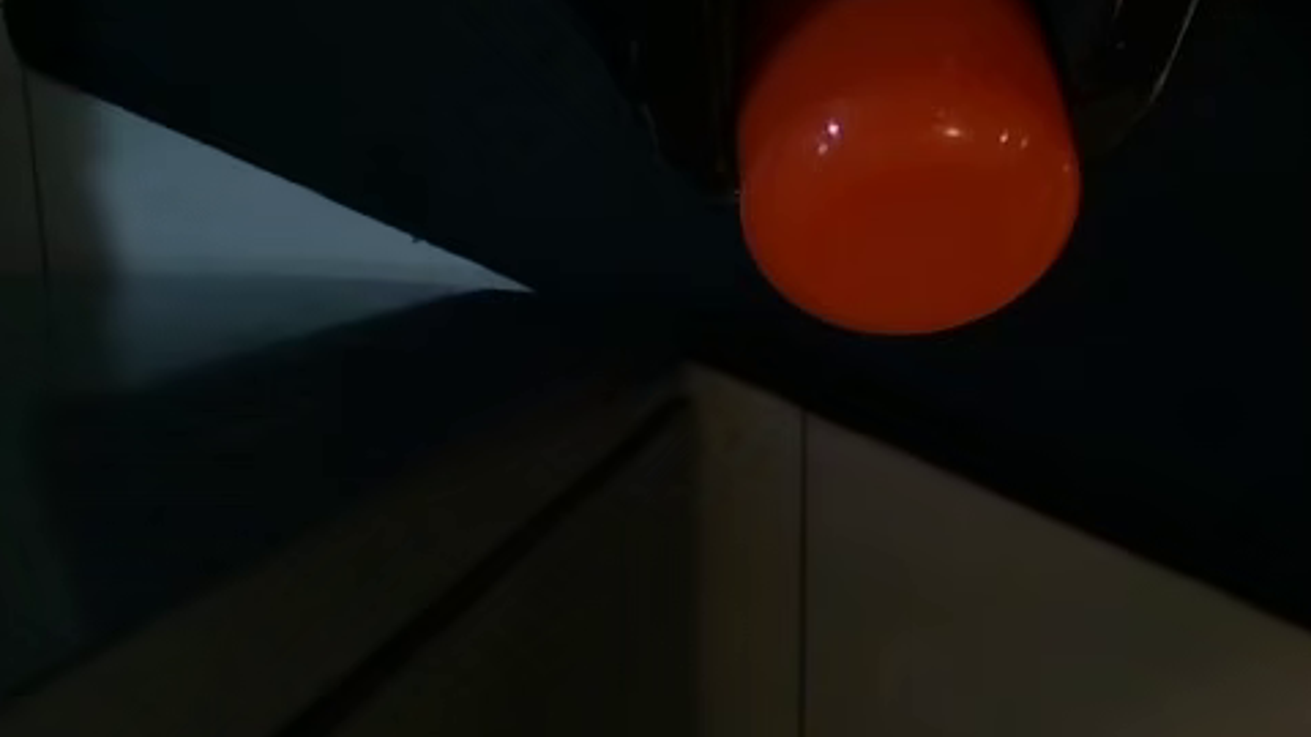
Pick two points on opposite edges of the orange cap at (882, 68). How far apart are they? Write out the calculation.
Actual span ~ 2.2 cm
Opposite edges: (752, 68), (1052, 68)
Apparent span = 1052 - 752 = 300 px
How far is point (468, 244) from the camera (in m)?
0.777
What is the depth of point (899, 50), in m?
0.074
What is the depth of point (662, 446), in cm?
71.8
